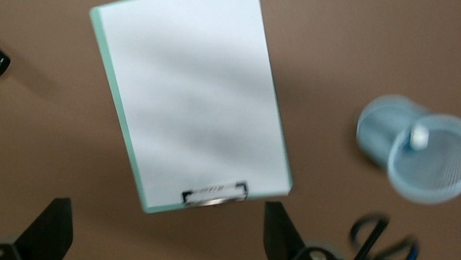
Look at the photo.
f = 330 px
In the left-right direction, the pale cap located at (x=419, y=135) is displaced from the claw by 0.238 metres to the right.
Moving straight along its axis, the tool tip reaches the level of the pale cap located at (x=419, y=135) after 0.157 metres.
